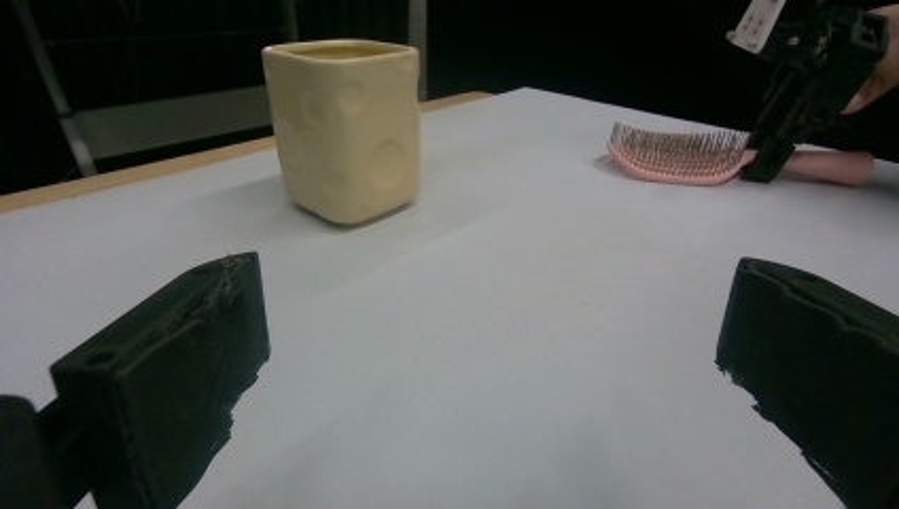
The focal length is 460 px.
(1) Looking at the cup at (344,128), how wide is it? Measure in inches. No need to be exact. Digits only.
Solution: 4
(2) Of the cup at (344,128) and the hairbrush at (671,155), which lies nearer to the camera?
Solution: cup
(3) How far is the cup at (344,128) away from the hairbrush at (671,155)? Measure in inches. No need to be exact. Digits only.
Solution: 12
